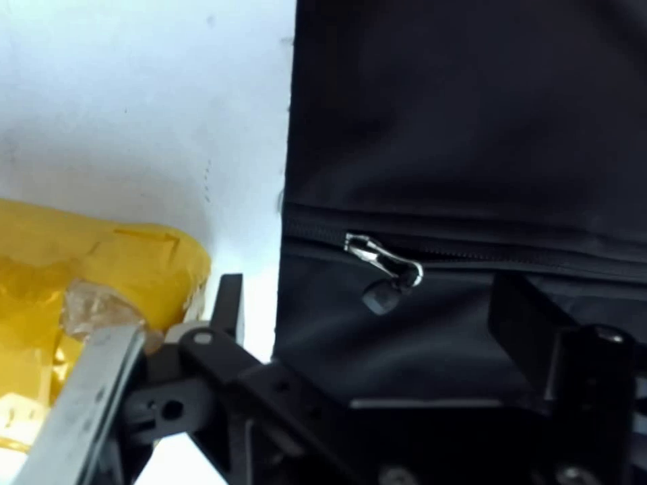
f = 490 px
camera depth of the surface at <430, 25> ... 16 centimeters
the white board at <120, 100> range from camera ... 16 centimeters
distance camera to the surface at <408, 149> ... 17 centimeters
